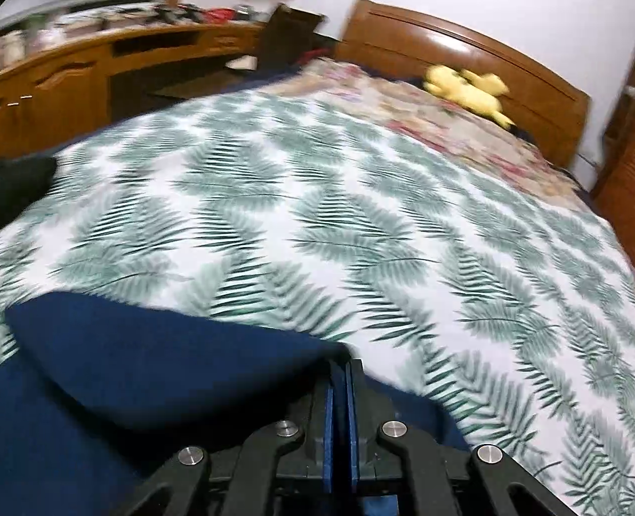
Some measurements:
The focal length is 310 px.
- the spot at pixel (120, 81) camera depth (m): 0.93
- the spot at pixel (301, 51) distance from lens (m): 1.31
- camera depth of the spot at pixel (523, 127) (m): 1.32
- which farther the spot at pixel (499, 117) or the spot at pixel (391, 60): spot at pixel (391, 60)
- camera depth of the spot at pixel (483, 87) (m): 1.28
